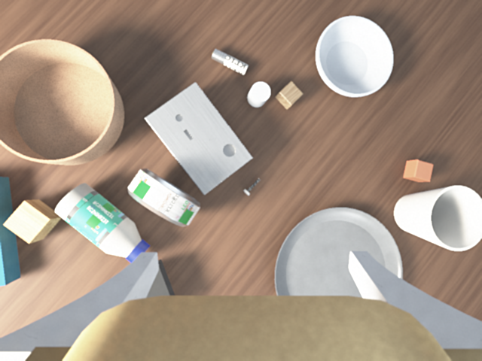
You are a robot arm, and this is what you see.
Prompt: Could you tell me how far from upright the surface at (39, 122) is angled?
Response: 90 degrees

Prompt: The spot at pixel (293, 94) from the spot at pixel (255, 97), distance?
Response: 5 cm

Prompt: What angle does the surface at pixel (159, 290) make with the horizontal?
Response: 0 degrees

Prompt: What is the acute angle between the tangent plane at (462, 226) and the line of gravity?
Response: 8 degrees

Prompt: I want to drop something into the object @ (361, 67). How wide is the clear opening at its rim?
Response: 11 cm

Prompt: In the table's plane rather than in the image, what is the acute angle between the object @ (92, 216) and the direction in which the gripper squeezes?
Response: 41 degrees

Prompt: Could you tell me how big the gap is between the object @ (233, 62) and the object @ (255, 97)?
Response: 2 cm

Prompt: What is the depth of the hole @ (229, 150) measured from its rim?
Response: 1 cm

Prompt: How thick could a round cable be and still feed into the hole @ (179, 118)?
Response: 1 cm

